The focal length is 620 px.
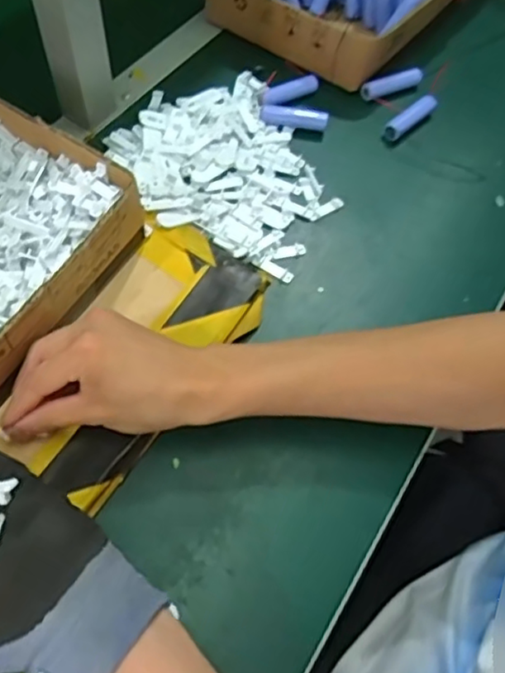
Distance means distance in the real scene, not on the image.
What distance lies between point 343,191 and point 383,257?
0.076 m

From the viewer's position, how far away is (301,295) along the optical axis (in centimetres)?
52.4

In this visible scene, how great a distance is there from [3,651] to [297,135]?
0.476m

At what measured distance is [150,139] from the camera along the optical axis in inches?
21.99

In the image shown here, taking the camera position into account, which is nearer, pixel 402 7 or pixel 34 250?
pixel 34 250

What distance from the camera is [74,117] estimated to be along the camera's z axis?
1.893 feet

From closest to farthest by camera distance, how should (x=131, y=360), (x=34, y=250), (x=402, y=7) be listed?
(x=131, y=360), (x=34, y=250), (x=402, y=7)

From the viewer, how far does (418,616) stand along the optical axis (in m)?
0.518

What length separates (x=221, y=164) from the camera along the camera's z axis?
1.853ft

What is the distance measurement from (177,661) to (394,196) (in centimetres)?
42.5

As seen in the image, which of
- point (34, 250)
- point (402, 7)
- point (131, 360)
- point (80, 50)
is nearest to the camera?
point (131, 360)

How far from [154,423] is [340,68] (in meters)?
0.440

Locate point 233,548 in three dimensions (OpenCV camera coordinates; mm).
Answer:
(-13, 135, 431)

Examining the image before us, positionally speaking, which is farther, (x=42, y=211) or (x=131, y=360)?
(x=42, y=211)

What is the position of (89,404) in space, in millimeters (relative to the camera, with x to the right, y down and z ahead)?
(-105, 42, 408)

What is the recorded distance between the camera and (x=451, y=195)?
0.599 metres

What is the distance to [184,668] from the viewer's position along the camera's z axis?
331 mm

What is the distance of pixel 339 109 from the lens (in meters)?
0.629

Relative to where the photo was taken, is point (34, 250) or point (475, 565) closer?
point (34, 250)

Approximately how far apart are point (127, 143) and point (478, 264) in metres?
0.338

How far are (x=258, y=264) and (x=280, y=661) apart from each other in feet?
0.918

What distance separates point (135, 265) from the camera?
0.510m

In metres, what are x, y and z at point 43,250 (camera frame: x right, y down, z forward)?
(-0.157, -0.064, 0.454)
